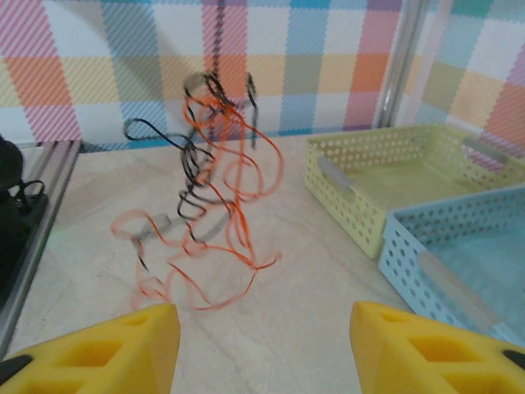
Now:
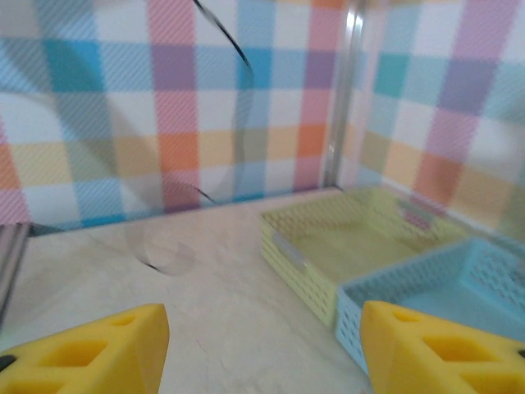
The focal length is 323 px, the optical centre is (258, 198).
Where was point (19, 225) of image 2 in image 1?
[70, 142]
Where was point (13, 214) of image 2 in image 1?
[64, 130]
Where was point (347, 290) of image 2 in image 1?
[398, 216]
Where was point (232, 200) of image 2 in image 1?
[278, 134]
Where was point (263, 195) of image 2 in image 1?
[311, 131]
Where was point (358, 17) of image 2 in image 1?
out of view
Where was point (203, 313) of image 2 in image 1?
[241, 232]
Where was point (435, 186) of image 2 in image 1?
[513, 124]
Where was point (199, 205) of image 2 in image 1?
[244, 135]
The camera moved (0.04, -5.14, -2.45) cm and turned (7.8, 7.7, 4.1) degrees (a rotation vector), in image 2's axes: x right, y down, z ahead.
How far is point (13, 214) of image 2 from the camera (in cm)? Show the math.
Match in image 1: (64, 130)
Lens distortion: small
Corrected for the turn = (64, 130) rotated by (-7.8, -7.7, -4.1) degrees = (0, 187)
Shift in y = 187 − 214 = -27 px
Pixels from centre = 187 − 198 = -11 px
Depth = (focal length × move down − pixels from centre × move ahead) / shift = (323 × (-5.14) − (-11) × (-2.45)) / (-27) = (-1660.22 − 26.95) / (-27) = -1687.17 / (-27) = 62.5 cm
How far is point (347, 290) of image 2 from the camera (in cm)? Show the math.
Match in image 1: (398, 216)
Lens distortion: small
Corrected for the turn = (398, 216) rotated by (-7.8, -7.7, -4.1) degrees = (353, 251)
Shift in y = 251 − 290 = -39 px
Pixels from centre = 251 − 198 = 53 px
Depth = (focal length × move down − pixels from centre × move ahead) / shift = (323 × (-5.14) − 53 × (-2.45)) / (-39) = (-1660.22 − (-129.85)) / (-39) = -1530.37 / (-39) = 39.2 cm
